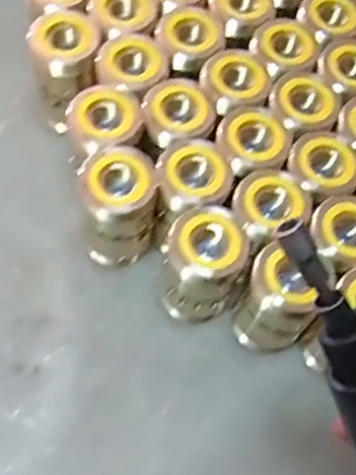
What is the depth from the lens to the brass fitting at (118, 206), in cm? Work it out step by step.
Edges: (111, 147), (129, 264)
Physical span across the view ≈ 6.7 cm
Span in the image = √((129 - 111)² + (264 - 147)²) = 118 px
Focal length ≈ 650 px
Depth = focal length × physical span / span in the image = 650 × 6.7 / 118 = 36.9 cm
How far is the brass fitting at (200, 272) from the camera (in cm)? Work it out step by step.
Edges: (203, 206), (203, 321)
Physical span across the view ≈ 6.4 cm
Span in the image = 321 - 206 = 115 px
Depth = focal length × physical span / span in the image = 650 × 6.4 / 115 = 36.2 cm
